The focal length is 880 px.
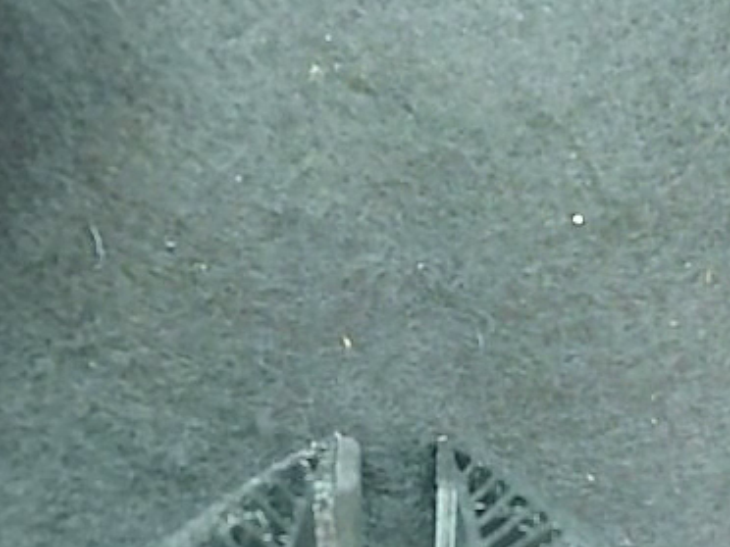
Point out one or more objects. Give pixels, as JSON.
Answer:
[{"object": "black table", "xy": [656, 148]}]

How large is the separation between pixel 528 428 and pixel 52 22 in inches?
3.84

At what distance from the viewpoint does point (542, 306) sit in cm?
14.3

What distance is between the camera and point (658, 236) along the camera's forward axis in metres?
0.143

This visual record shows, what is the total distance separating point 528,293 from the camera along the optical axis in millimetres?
143

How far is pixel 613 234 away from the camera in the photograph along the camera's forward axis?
14.3cm

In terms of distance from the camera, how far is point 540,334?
5.63 inches

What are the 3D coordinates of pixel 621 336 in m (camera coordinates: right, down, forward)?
(0.042, 0.010, 0.144)

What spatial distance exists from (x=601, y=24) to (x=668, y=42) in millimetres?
11

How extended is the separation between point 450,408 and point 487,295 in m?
0.020

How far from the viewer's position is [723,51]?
0.136 metres

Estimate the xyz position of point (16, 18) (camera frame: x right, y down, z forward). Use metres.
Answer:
(-0.052, -0.038, 0.139)

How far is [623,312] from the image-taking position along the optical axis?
0.471 ft

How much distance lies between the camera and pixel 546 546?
106mm
